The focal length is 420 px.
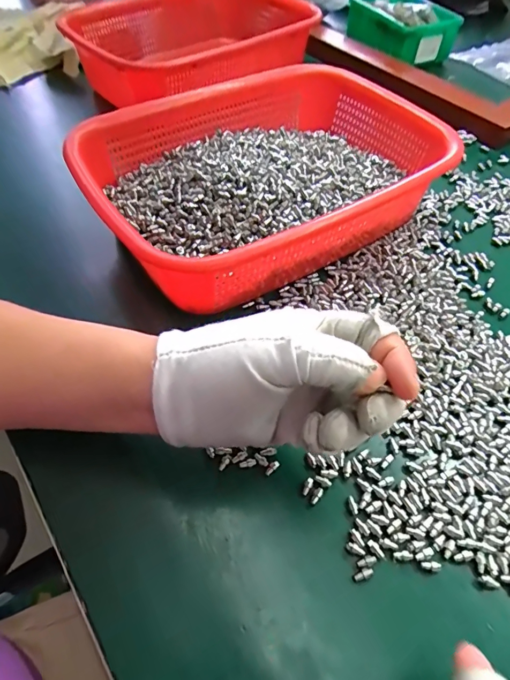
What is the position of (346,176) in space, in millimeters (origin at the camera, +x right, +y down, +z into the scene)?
(82, -147, 378)

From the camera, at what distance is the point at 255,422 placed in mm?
190

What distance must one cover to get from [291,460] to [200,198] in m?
0.209

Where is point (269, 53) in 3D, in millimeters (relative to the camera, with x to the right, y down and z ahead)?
(17, -342, 499)

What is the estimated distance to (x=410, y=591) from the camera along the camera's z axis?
0.212 m

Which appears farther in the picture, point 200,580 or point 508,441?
point 508,441

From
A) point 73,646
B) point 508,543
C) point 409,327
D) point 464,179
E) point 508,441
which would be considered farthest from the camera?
point 464,179

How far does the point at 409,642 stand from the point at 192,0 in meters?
0.780

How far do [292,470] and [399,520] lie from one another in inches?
2.50

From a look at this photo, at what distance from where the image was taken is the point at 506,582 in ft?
0.697

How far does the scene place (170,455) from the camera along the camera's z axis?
0.835 ft

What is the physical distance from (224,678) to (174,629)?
31 mm

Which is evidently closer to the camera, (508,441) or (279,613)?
(279,613)

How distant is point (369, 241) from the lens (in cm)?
35.6

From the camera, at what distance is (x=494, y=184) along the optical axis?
1.377 feet

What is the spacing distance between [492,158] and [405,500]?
0.408 m

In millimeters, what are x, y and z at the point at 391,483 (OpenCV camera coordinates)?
(78, 82, 240)

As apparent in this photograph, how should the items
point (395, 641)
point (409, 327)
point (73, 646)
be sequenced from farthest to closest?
1. point (73, 646)
2. point (409, 327)
3. point (395, 641)

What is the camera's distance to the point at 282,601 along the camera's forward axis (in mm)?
208

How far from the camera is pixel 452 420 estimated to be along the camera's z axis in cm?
26.5

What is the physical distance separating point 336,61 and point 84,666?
2.673 feet

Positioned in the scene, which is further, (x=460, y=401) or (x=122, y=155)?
(x=122, y=155)

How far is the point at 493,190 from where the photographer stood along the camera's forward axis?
1.354 ft
